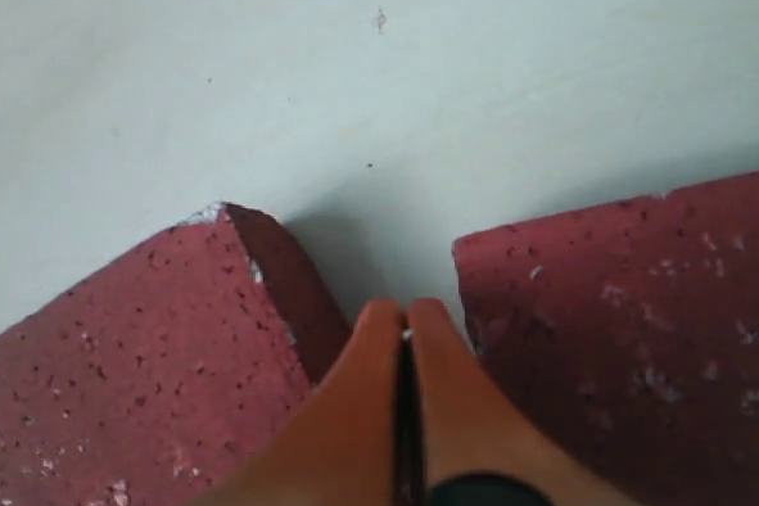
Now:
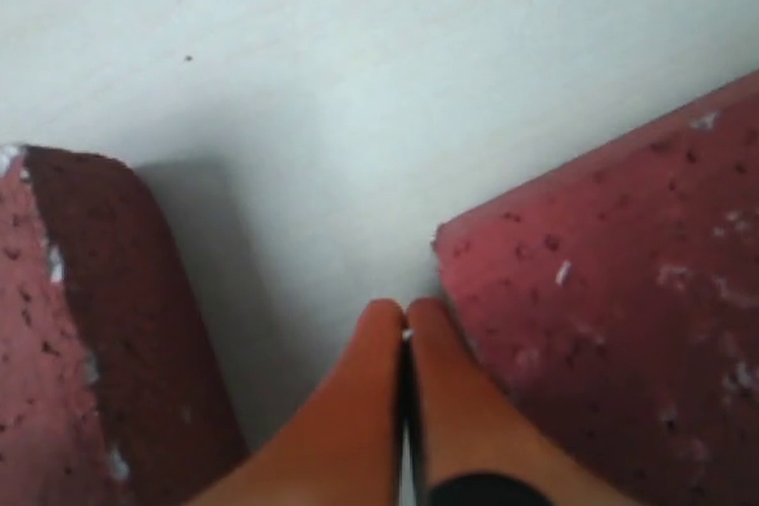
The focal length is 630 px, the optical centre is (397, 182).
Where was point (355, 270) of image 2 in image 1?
hidden
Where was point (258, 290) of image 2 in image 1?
hidden
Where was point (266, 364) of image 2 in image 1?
hidden
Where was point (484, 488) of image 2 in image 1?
on the gripper
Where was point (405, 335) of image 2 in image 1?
on the gripper
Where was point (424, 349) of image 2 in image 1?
on the gripper
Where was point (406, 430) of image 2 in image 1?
on the gripper
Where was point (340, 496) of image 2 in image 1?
on the gripper
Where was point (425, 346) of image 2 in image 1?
on the gripper
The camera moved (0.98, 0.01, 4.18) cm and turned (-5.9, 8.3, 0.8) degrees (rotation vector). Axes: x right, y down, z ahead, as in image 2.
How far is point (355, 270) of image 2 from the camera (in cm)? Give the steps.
Same point in image 1: hidden, so can't triangulate
Estimated depth ≈ 14.1 cm
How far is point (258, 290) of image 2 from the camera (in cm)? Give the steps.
Same point in image 1: hidden, so can't triangulate
Estimated depth ≈ 14.2 cm
